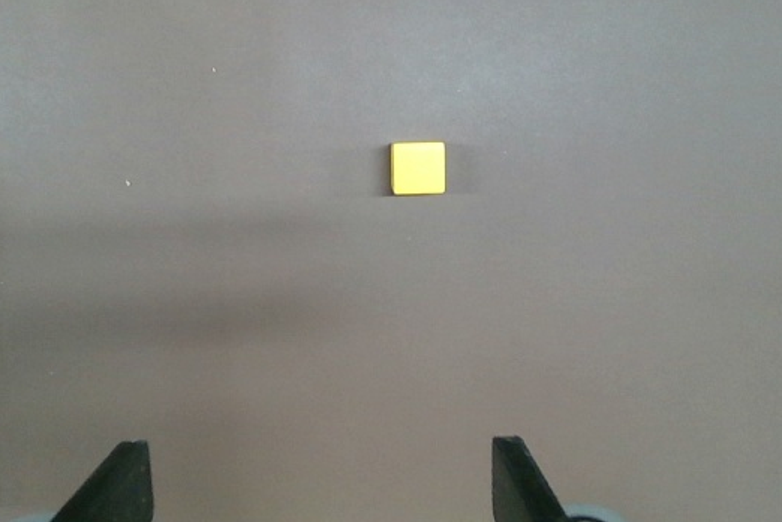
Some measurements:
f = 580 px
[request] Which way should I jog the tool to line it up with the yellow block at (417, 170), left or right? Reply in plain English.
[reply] In this image, the yellow block at (417, 170) sits on the gripper's right.
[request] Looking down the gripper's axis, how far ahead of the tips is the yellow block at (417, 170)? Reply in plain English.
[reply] The yellow block at (417, 170) lies ahead of the gripper tips, along the gripper axis, by 435 millimetres.
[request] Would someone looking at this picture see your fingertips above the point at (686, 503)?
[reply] Yes.
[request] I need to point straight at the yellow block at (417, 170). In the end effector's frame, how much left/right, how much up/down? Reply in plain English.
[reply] To line the gripper up with the yellow block at (417, 170) in its own frame, it should move 72 millimetres to the right and 77 millimetres up.
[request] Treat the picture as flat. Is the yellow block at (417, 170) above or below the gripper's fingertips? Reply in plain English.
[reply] In the picture, the yellow block at (417, 170) is above the gripper's fingertips.
